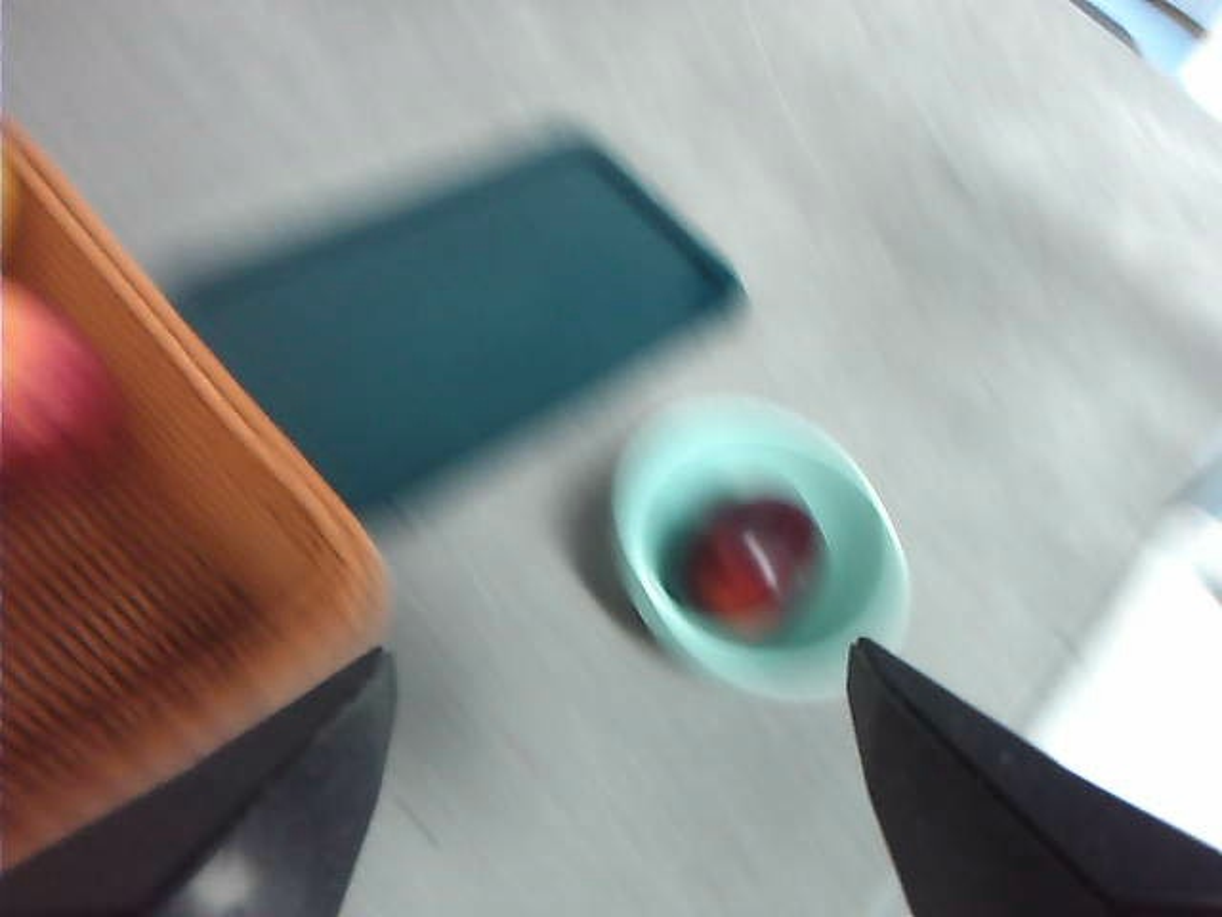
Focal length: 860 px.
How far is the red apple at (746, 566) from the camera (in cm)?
36.3
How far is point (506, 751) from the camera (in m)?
0.336
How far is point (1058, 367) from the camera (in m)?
0.549
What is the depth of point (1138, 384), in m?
0.561
